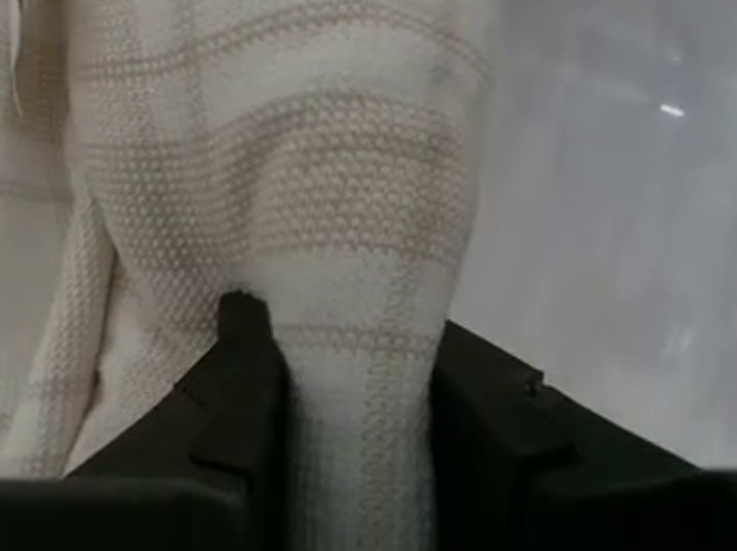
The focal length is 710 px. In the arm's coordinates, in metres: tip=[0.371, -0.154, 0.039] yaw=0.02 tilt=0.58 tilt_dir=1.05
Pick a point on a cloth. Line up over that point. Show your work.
Cloth: pixel (134, 44)
Going straight down, the gripper lands at: (249, 332)
Offset right in the picture ≈ -0.029 m
Offset up in the picture ≈ 0.048 m
Picture right, in the arm's axes = (cos(yaw), sin(yaw)) = (cos(0.02), sin(0.02)) = (1.000, 0.020)
Picture up, in the arm's axes = (-sin(yaw), cos(yaw)) = (-0.020, 1.000)
Move = offset right · picture right + offset up · picture up = -0.029 · (1.000, 0.020) + 0.048 · (-0.020, 1.000) = (-0.030, 0.047) m
Goal = tip + move = (0.371, -0.154) + (-0.030, 0.047) = (0.341, -0.107) m
Distance to move = √((-0.030)² + 0.047²) = 0.056 m
Lined up to begin with (within 0.02 m)? 0.056 ≥ 0.02, so no
